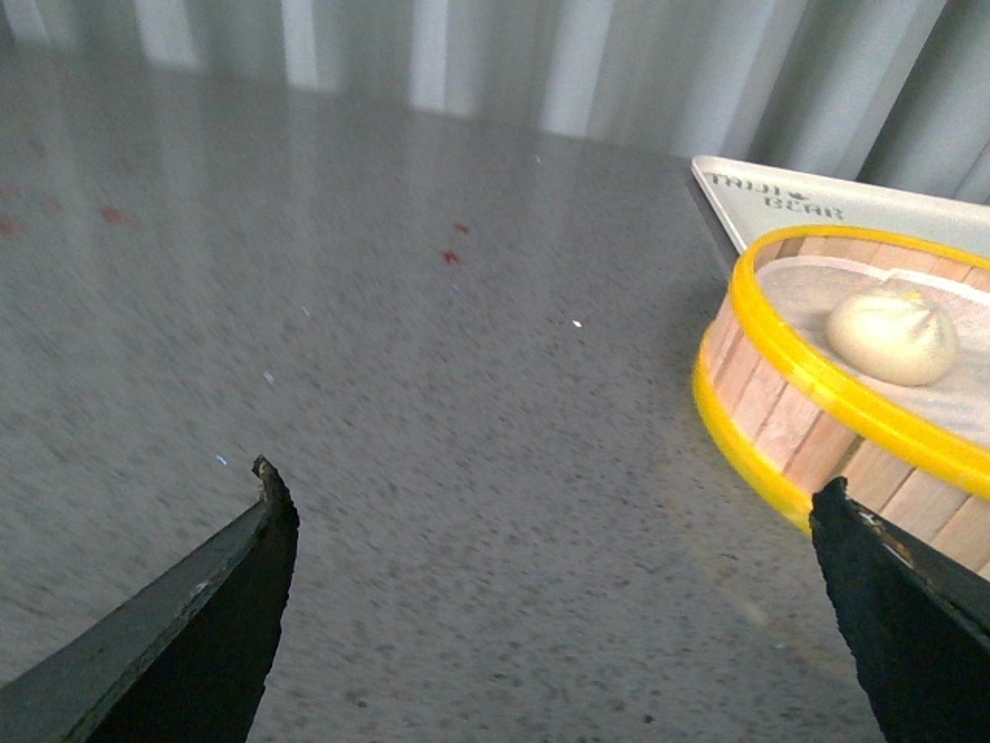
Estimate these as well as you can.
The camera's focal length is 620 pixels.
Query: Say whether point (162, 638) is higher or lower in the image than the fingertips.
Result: Point (162, 638) is lower in the image.
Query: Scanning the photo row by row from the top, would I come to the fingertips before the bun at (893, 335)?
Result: No.
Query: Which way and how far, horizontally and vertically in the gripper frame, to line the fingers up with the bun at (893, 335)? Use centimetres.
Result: Aligning the claw with the bun at (893, 335) in the gripper's own frame takes 18.2 centimetres right and 5.8 centimetres down.
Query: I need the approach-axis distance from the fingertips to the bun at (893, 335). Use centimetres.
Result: Only counting the approach direction, the bun at (893, 335) is forward of the fingertip plane by 18.6 centimetres.
